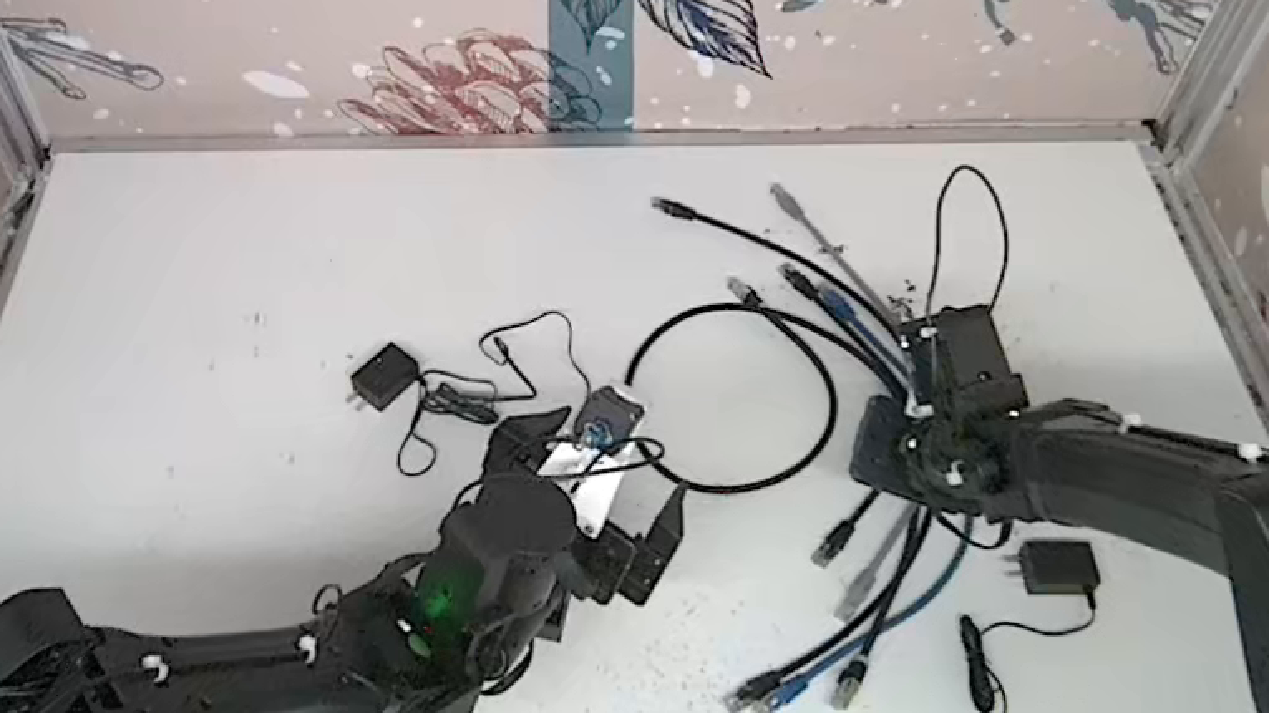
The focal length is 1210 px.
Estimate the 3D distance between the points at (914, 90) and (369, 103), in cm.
56.8
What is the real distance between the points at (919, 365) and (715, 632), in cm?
26.1
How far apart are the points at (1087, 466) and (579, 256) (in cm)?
57.9
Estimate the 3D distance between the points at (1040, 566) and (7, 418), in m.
0.861
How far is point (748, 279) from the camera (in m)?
1.131
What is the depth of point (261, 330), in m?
1.103
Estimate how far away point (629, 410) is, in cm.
72.6
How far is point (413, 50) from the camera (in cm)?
122.7
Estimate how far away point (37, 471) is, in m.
1.002
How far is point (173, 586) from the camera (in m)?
0.932
